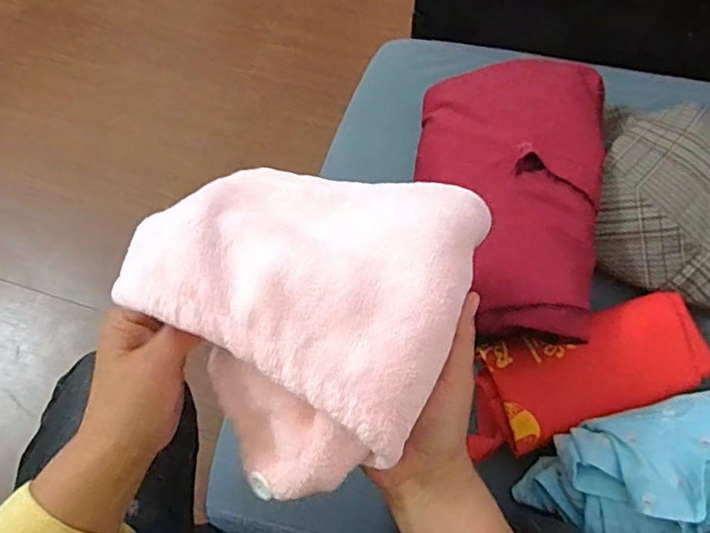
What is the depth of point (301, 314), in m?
0.320
